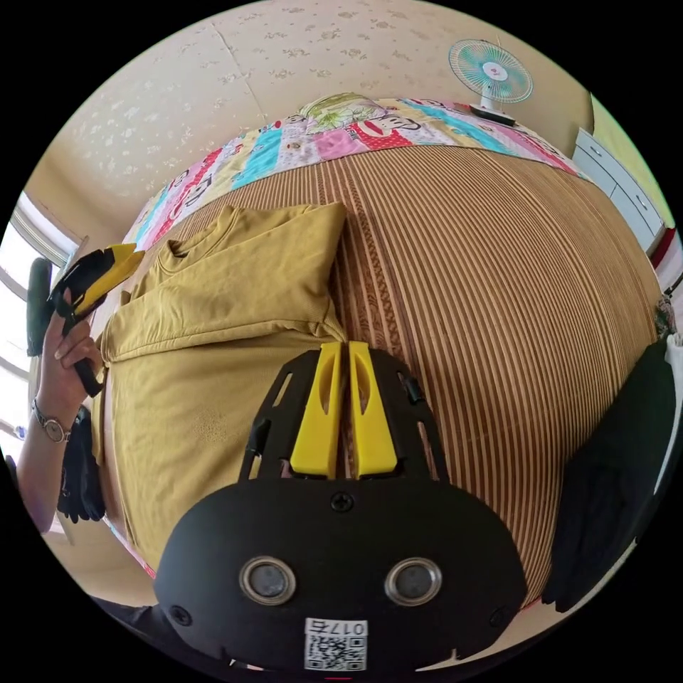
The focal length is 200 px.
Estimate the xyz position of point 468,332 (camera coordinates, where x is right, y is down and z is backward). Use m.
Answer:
(0.111, -0.014, -0.155)

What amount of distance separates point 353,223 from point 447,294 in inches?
5.58

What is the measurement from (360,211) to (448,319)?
176 mm

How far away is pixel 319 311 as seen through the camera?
0.170 meters

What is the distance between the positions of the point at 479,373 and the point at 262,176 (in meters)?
0.528

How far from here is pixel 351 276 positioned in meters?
0.194

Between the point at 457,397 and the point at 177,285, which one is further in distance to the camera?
the point at 177,285

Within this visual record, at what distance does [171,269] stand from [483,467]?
512mm

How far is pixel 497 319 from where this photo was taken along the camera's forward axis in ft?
0.495

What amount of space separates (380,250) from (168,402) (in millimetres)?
324

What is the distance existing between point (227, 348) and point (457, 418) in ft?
0.758

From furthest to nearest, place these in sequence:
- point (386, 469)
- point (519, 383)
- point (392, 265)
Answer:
point (392, 265) > point (519, 383) > point (386, 469)

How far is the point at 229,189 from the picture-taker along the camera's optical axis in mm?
340

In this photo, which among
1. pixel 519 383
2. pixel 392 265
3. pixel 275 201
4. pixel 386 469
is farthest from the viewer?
pixel 275 201

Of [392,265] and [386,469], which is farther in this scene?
[392,265]

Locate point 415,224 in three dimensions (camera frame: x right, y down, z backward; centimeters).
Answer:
(8.5, -14.5, -19.9)

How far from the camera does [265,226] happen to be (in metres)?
0.244

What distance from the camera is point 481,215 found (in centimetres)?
18.4

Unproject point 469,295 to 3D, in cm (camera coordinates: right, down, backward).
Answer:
(12.0, -5.0, -16.3)

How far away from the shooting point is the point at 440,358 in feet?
0.508

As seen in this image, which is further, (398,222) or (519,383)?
(398,222)

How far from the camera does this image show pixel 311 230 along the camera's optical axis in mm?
200

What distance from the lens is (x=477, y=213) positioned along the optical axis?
186 millimetres
